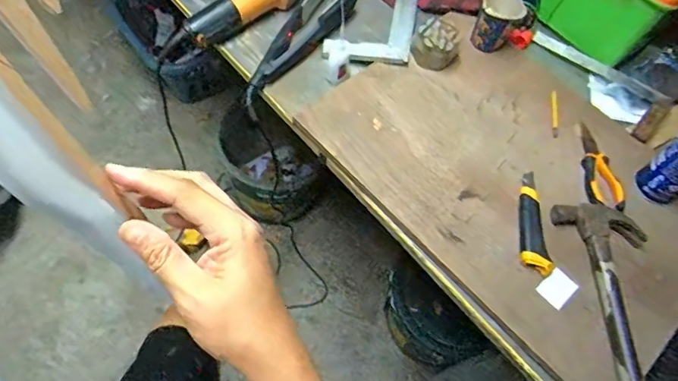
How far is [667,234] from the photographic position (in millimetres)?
709

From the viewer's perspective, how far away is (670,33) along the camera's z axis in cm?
94.0

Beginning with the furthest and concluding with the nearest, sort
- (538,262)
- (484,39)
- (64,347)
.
(64,347), (484,39), (538,262)

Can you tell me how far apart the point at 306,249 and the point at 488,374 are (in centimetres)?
63.4

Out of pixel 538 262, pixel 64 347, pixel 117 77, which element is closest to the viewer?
pixel 538 262

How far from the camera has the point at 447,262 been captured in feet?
2.306

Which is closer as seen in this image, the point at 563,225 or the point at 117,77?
the point at 563,225

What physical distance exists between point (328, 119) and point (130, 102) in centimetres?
113.1

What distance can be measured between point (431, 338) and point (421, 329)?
0.043 meters

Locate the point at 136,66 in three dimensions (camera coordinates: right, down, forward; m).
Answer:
(-0.704, -0.430, 1.700)

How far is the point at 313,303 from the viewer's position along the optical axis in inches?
55.73

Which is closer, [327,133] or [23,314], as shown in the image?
[327,133]

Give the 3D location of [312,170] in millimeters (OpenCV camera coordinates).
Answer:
(-81, -60, 1465)

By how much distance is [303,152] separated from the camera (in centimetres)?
148.3

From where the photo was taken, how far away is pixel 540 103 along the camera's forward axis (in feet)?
2.705

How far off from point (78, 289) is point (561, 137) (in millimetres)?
1276

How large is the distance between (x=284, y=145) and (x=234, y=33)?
661 millimetres

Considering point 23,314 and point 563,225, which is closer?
point 563,225

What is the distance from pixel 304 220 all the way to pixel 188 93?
553mm

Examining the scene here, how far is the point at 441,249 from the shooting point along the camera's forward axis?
27.86 inches

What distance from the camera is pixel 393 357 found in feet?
4.327

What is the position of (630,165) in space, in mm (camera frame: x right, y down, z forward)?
(468, -40, 786)

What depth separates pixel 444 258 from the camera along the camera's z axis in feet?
2.313
